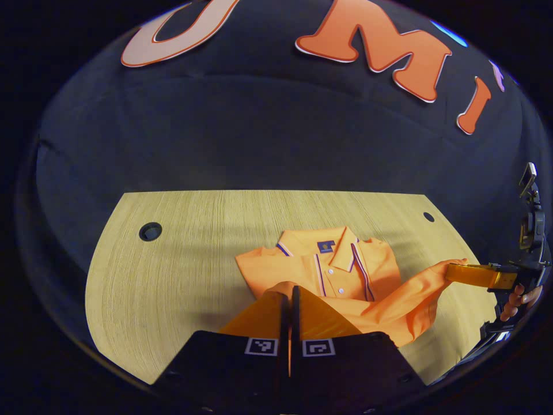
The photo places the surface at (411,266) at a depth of 338 mm.
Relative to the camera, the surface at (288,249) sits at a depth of 350 mm.
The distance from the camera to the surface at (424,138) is 361 mm.
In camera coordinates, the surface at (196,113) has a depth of 290 mm.
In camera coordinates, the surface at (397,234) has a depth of 422 mm.
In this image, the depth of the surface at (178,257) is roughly 310 mm.
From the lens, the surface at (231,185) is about 475 mm away.
